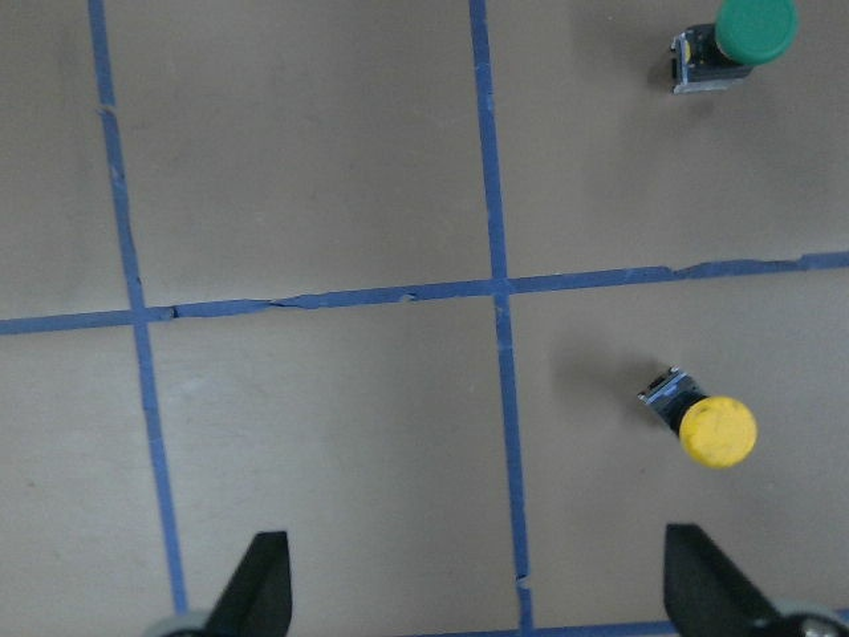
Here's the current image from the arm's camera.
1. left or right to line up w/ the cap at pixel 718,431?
Should be right.
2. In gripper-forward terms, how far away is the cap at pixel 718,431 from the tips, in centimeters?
Around 16.0 centimeters forward.
